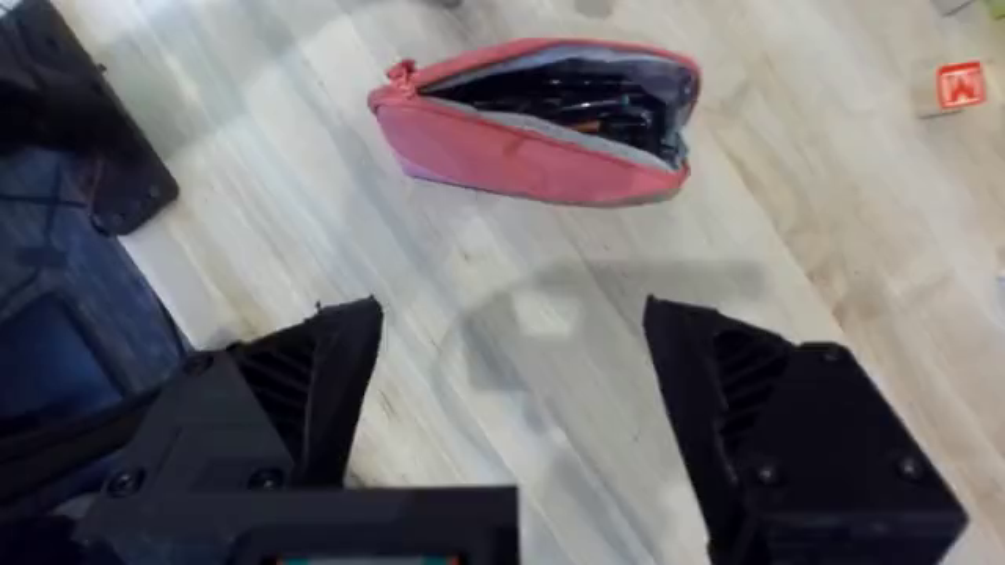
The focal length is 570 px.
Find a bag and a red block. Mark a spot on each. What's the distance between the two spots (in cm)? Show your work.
Bag: pixel (518, 149), depth ≈ 38.1 cm
Red block: pixel (960, 87), depth ≈ 39.7 cm
Gap across the image ≈ 30.9 cm
Depth gap = 39.7 − 38.1 = 1.6 cm
Straight-line distance = √(gap across the image² + depth gap²) = √(30.9² + 1.6²) = 30.9 cm
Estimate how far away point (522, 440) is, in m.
0.472
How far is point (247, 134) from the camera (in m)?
0.473
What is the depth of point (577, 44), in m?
0.355
